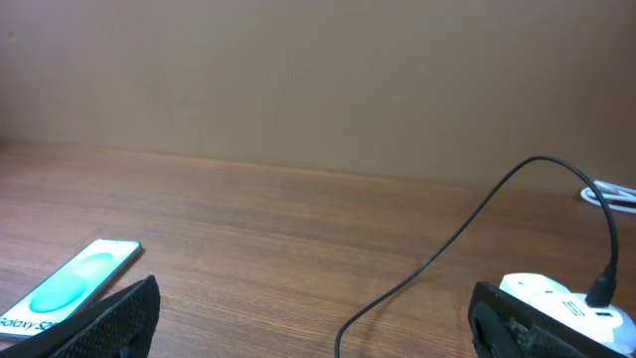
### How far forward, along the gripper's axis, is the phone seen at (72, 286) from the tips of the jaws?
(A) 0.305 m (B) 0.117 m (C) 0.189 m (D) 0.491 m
(C)

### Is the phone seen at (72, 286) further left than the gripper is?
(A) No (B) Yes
(B)

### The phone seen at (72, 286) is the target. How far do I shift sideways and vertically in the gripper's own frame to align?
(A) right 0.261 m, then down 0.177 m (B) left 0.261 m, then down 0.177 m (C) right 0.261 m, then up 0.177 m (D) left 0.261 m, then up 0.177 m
(B)

